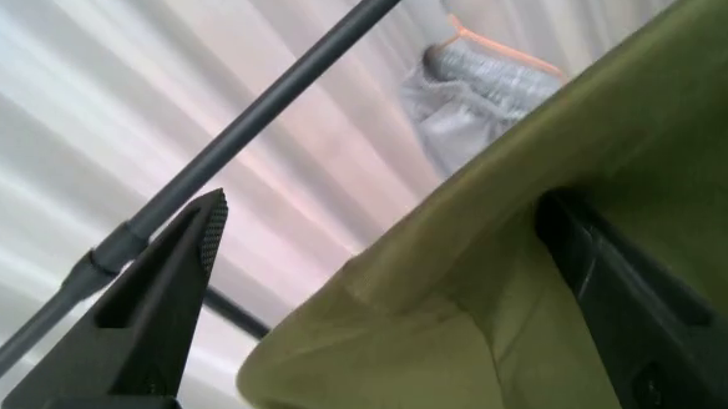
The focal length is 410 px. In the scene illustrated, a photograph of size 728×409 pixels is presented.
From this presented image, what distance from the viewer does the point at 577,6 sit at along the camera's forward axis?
1227mm

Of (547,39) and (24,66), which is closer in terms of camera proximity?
(24,66)

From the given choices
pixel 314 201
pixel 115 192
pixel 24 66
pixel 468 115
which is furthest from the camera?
pixel 314 201

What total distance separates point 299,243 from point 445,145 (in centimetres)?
83.6

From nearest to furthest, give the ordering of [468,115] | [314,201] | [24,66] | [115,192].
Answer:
1. [468,115]
2. [24,66]
3. [115,192]
4. [314,201]

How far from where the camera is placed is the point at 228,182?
1.09 metres

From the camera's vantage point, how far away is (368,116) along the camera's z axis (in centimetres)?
115.9

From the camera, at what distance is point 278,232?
1.23 meters

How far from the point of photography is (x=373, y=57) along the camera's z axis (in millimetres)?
1078

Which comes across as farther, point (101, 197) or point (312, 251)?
point (312, 251)

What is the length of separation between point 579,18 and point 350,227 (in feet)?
3.08

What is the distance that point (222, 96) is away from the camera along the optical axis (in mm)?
1000

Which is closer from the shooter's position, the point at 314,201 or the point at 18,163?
the point at 18,163

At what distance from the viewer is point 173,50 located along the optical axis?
920 millimetres

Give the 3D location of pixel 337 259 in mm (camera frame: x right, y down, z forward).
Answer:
(-89, 184, 1343)

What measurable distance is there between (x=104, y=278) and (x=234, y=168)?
2.388 feet

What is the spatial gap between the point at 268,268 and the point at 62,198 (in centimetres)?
58.4

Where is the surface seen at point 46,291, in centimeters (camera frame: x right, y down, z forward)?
(-81.8, 22.4, 100.7)

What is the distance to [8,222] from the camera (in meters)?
0.92

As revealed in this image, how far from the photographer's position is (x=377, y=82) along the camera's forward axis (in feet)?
3.68

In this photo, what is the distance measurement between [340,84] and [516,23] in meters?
0.56

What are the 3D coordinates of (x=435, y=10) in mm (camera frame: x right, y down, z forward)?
(188, -510, 1082)

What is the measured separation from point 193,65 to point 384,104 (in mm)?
508
